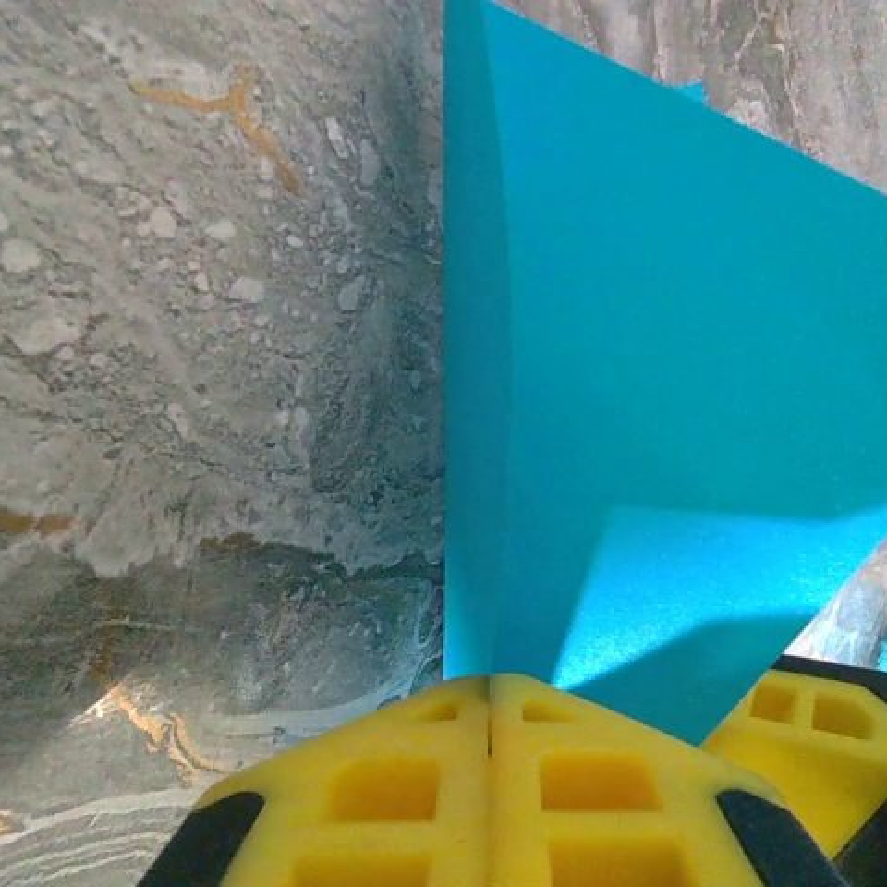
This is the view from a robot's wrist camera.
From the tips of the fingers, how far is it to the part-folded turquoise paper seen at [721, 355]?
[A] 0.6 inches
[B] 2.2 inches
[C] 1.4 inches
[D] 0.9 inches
[B] 2.2 inches
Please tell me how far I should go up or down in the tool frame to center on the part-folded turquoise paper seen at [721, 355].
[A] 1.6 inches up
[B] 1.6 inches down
[A] 1.6 inches up
